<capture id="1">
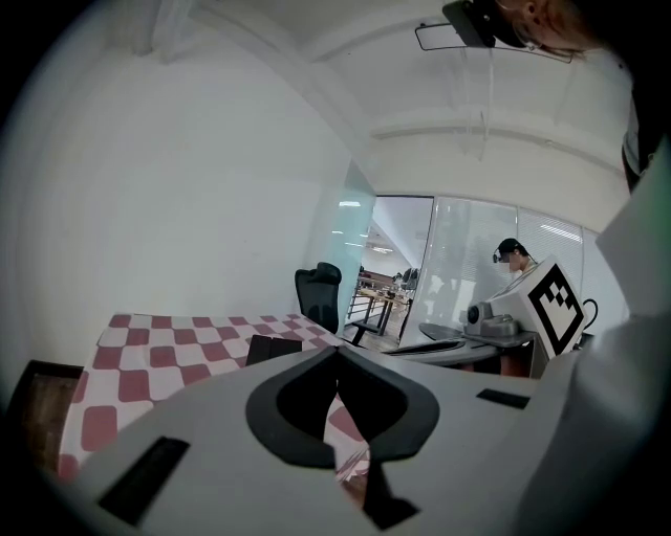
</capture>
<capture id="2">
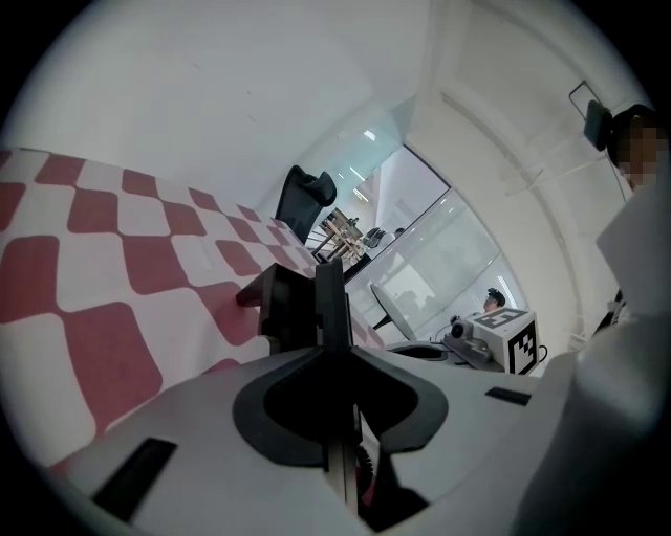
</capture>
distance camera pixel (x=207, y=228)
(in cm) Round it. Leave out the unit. 22
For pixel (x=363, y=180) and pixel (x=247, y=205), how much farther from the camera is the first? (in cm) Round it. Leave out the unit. 93
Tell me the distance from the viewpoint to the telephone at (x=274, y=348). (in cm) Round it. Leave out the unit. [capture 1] 32
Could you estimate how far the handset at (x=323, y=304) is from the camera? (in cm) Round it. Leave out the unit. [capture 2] 11
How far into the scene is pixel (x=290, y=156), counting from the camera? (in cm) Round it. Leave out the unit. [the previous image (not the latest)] 114
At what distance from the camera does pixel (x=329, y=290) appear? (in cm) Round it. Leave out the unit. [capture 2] 11
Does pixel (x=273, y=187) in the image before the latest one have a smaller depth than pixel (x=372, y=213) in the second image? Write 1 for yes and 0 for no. 1
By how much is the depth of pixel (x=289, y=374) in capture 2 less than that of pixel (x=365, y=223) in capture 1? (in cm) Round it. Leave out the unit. 219
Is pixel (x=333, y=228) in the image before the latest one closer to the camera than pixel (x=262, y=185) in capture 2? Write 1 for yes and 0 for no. 0
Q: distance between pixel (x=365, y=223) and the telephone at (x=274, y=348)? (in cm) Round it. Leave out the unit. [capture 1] 219
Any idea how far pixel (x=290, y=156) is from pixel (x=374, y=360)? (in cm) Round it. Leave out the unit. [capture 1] 151
